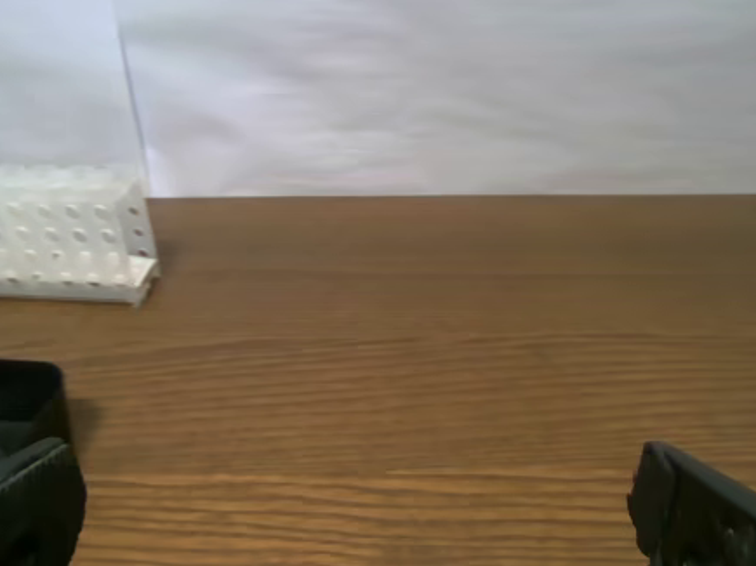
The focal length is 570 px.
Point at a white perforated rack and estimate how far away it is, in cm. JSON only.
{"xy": [7, 231], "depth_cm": 44.0}
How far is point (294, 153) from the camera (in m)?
0.60
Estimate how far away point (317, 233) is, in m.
0.55
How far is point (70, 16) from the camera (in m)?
0.53
